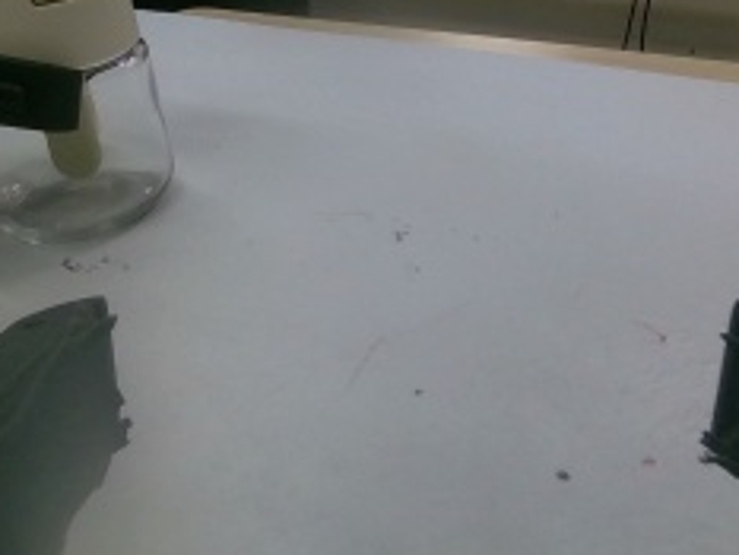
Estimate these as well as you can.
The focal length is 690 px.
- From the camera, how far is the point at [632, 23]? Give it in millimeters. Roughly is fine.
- 1398mm
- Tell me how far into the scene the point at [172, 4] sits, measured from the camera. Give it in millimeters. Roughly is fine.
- 1166mm
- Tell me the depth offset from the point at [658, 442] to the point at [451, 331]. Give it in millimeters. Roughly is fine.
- 42mm
